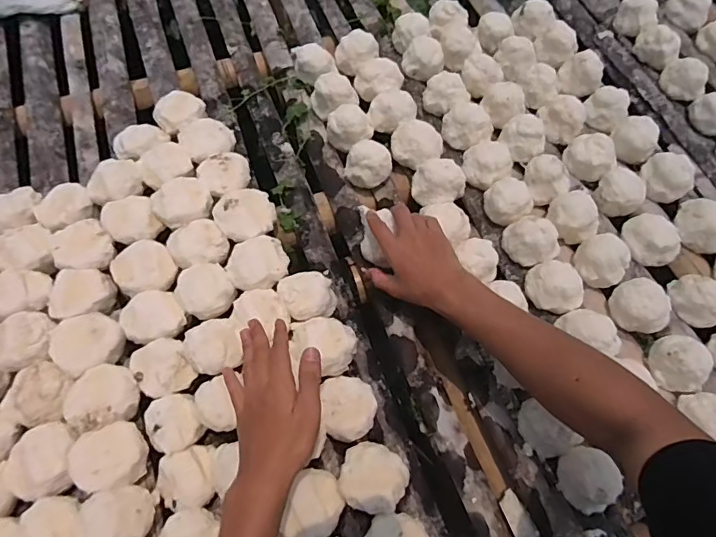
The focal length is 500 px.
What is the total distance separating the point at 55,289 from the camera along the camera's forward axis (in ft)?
2.10

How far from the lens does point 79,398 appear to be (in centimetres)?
56.8

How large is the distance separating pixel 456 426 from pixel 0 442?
50.4 centimetres

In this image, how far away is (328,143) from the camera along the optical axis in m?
0.79

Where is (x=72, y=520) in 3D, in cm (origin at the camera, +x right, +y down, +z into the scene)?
(-28.6, 25.3, 51.4)

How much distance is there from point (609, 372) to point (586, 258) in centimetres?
22.8

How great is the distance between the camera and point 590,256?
62.5cm

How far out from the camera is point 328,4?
935 millimetres

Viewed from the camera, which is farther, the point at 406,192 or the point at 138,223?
the point at 406,192

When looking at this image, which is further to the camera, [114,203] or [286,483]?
[114,203]

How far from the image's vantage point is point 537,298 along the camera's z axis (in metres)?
0.63

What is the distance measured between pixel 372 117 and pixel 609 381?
0.52 meters

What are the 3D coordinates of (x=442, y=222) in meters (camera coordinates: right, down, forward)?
(0.115, -0.063, 0.671)

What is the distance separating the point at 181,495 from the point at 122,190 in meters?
0.40

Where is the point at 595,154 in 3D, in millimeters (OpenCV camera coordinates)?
(342, -164, 698)

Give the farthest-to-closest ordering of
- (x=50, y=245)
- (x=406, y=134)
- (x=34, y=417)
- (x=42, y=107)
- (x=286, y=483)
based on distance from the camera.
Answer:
(x=42, y=107) > (x=406, y=134) > (x=50, y=245) > (x=34, y=417) > (x=286, y=483)

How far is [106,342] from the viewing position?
611mm

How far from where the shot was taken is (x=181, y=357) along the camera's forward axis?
604 mm

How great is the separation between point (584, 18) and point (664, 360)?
2.152 feet

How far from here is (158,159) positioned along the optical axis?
72.1 cm

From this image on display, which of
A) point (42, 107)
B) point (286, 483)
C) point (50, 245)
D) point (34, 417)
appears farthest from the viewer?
point (42, 107)

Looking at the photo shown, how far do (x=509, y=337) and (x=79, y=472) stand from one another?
47.0cm
